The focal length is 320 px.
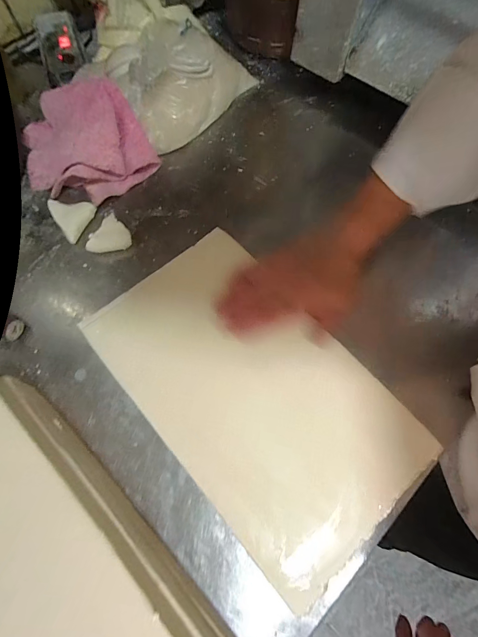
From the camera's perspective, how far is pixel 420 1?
1.263 ft

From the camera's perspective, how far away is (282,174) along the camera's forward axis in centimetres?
42.4

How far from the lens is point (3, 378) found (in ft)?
0.930

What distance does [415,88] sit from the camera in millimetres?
411

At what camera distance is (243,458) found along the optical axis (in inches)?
11.60

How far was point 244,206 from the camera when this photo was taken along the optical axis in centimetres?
39.9

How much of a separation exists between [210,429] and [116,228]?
248mm

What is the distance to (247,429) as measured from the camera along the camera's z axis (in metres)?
0.306

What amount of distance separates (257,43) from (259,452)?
0.571m

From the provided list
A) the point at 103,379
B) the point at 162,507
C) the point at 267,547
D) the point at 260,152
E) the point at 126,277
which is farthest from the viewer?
the point at 260,152

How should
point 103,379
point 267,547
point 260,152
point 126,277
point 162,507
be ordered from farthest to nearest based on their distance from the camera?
1. point 260,152
2. point 126,277
3. point 103,379
4. point 162,507
5. point 267,547

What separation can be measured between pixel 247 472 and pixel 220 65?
0.508 meters

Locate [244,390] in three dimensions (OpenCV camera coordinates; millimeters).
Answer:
(6, 72, 317)

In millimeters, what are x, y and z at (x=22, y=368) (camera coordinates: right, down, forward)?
(-226, 52, 330)

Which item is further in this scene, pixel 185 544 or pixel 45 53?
pixel 45 53

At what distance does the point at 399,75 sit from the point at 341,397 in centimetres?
42.3

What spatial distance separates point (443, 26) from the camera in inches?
15.05

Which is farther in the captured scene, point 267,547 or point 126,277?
point 126,277

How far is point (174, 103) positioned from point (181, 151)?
0.055 metres

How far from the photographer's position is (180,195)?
0.405m

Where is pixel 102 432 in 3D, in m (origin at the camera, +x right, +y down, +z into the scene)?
(-0.136, 0.114, 0.315)

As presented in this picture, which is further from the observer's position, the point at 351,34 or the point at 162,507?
the point at 351,34

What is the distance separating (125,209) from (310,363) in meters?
0.292
